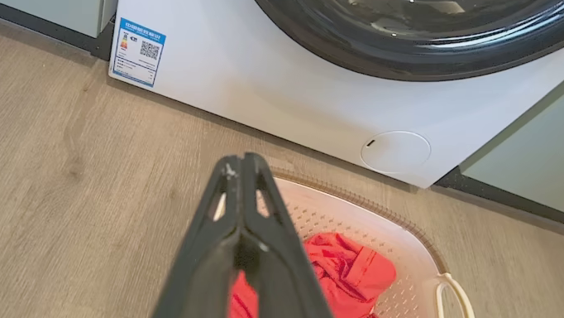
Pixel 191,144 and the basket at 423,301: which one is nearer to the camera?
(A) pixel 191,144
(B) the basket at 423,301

B

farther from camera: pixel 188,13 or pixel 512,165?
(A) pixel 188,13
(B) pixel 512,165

B

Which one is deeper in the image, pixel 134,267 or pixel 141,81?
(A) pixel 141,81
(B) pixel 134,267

A

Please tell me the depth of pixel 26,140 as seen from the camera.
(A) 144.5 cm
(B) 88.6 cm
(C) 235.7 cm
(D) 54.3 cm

D

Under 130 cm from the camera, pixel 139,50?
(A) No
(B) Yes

B

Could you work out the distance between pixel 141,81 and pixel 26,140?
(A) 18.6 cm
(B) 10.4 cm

A

